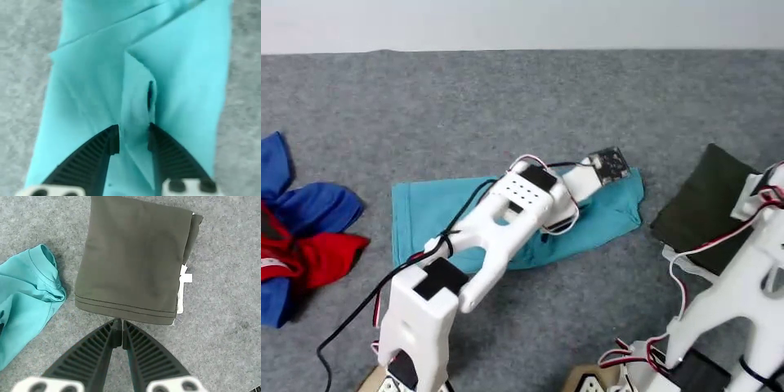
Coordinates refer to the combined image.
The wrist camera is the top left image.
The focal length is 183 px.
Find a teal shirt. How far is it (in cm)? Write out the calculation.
Location: (81, 94)
Opposite edges: (49, 84), (223, 104)
Apparent size = sqrt((223 - 49)^2 + (104 - 84)^2) = 175 px
Physical size ≈ 13.2 cm
Distance from the camera = focal length * physical size / apparent size = 183 * 13.2 / 175 = 13.8 cm
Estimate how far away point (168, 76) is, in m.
0.127
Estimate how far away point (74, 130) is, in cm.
14.4
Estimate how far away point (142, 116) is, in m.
0.129
